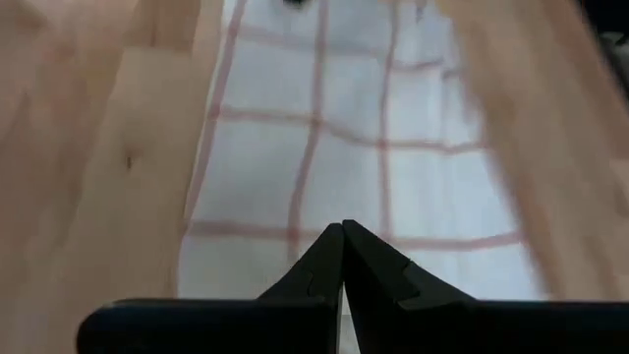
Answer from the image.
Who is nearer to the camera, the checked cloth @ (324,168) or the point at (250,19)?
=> checked cloth @ (324,168)
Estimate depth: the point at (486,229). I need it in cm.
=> 22.5
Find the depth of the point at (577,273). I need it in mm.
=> 227
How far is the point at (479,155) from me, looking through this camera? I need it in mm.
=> 251
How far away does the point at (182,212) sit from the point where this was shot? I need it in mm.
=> 186
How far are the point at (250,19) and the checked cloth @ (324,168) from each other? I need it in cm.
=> 14.3
